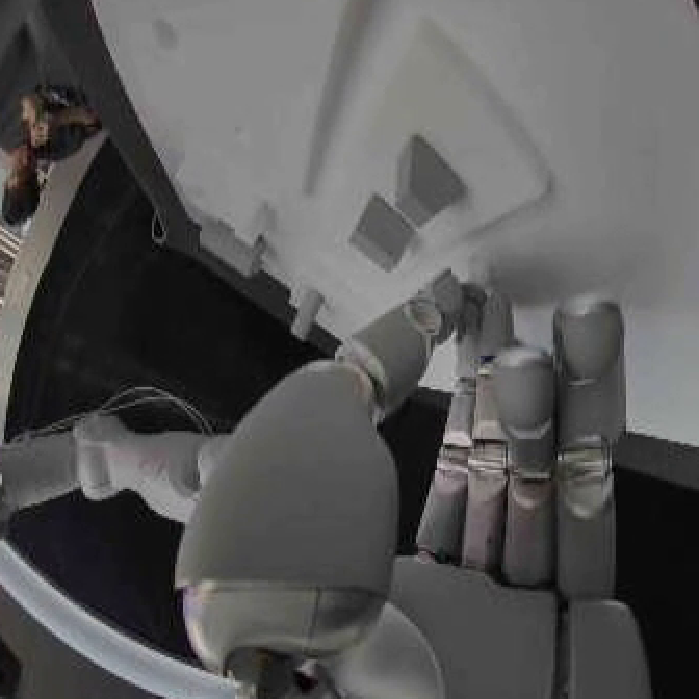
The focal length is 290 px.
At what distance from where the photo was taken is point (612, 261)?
6.6 cm

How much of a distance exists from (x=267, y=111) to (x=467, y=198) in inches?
3.37

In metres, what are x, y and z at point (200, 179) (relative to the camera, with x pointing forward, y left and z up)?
(0.170, 0.103, 0.093)

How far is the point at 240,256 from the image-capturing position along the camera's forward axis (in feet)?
0.824

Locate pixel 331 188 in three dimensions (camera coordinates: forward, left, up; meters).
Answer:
(0.137, 0.011, 0.066)

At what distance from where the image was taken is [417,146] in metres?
0.075

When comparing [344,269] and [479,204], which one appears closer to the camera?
[479,204]

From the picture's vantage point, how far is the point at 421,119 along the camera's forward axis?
0.071 metres

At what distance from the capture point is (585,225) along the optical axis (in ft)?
0.216

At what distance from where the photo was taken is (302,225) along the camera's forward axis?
0.627 ft

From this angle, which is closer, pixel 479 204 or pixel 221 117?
pixel 479 204

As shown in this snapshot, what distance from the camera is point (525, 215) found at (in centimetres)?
8.1

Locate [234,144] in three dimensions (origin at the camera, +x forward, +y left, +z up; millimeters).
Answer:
(138, 66, 90)

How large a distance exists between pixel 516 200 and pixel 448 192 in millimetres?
21

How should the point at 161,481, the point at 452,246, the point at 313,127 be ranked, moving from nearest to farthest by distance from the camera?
the point at 313,127 → the point at 452,246 → the point at 161,481

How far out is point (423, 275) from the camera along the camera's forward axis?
15.2 centimetres

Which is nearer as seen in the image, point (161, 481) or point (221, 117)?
point (221, 117)

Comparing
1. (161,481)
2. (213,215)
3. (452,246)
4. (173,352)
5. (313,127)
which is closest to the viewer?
(313,127)

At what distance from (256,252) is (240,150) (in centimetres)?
11.8

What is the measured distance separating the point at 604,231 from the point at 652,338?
1.96 inches

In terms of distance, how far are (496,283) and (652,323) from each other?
0.071 metres

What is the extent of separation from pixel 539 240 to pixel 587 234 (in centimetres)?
1.9

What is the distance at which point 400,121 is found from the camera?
0.077 metres
